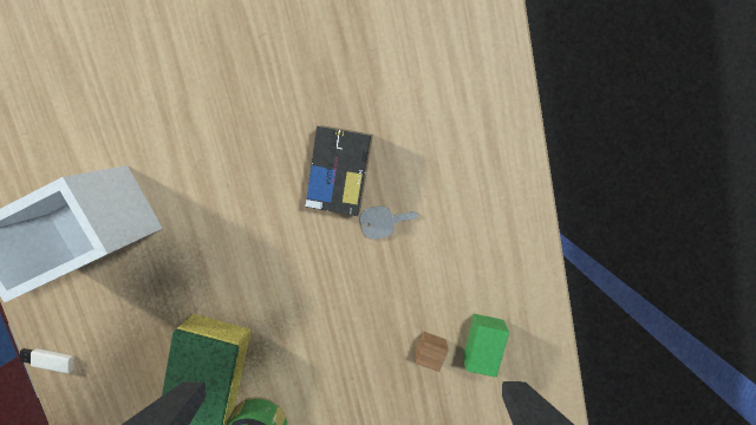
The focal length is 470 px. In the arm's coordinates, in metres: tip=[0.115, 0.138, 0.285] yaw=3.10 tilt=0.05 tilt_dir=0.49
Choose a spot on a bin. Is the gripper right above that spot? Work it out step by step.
Bin: pixel (57, 234)
Where the gripper would land: (389, 203)
Offset right in the image: about -0.295 m
Offset up in the image: about -0.025 m
Image right, in the arm's axes = (cos(yaw), sin(yaw)) = (cos(3.10), sin(3.10)) = (-0.999, 0.042)
Image up, in the arm's axes = (-sin(yaw), cos(yaw)) = (-0.042, -0.999)
Move = offset right * image right + offset up * image up = -0.295 * (-0.999, 0.042) + (-0.025) * (-0.042, -0.999) = (0.296, 0.013) m
New position = tip + move = (0.115, 0.138) + (0.296, 0.013) = (0.411, 0.151) m
Length of the move = sqrt(0.296^2 + 0.013^2) = 0.296 m
Lined up (within 0.02 m)? 0.296 >= 0.02, so no
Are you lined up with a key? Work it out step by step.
Key: pixel (382, 221)
Where the gripper would land: (389, 203)
Offset right in the image: about -0.006 m
Offset up in the image: about -0.015 m
Image right, in the arm's axes = (cos(yaw), sin(yaw)) = (cos(3.10), sin(3.10)) = (-0.999, 0.042)
Image up, in the arm's axes = (-sin(yaw), cos(yaw)) = (-0.042, -0.999)
Move = offset right * image right + offset up * image up = -0.006 * (-0.999, 0.042) + (-0.015) * (-0.042, -0.999) = (0.007, 0.015) m
New position = tip + move = (0.115, 0.138) + (0.007, 0.015) = (0.122, 0.153) m
Length of the move = sqrt(0.007^2 + 0.015^2) = 0.017 m
Lined up (within 0.02 m)? 0.017 < 0.02, so yes
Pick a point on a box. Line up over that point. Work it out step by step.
Box: pixel (338, 170)
Where the gripper would land: (389, 203)
Offset right in the image: about -0.039 m
Offset up in the image: about 0.031 m
Image right, in the arm's axes = (cos(yaw), sin(yaw)) = (cos(3.10), sin(3.10)) = (-0.999, 0.042)
Image up, in the arm's axes = (-sin(yaw), cos(yaw)) = (-0.042, -0.999)
Move = offset right * image right + offset up * image up = -0.039 * (-0.999, 0.042) + 0.031 * (-0.042, -0.999) = (0.038, -0.033) m
New position = tip + move = (0.115, 0.138) + (0.038, -0.033) = (0.153, 0.105) m
Length of the move = sqrt(0.038^2 + (-0.033)^2) = 0.050 m
Lined up already (within 0.02 m)? 0.050 >= 0.02, so no
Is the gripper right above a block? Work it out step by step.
Block: pixel (431, 351)
Where the gripper would land: (389, 203)
Offset right in the image: about 0.035 m
Offset up in the image: about -0.125 m
Image right, in the arm's axes = (cos(yaw), sin(yaw)) = (cos(3.10), sin(3.10)) = (-0.999, 0.042)
Image up, in the arm's axes = (-sin(yaw), cos(yaw)) = (-0.042, -0.999)
Move = offset right * image right + offset up * image up = 0.035 * (-0.999, 0.042) + (-0.125) * (-0.042, -0.999) = (-0.030, 0.126) m
New position = tip + move = (0.115, 0.138) + (-0.030, 0.126) = (0.085, 0.264) m
Length of the move = sqrt((-0.030)^2 + 0.126^2) = 0.130 m
Lined up (within 0.02 m)? 0.130 >= 0.02, so no
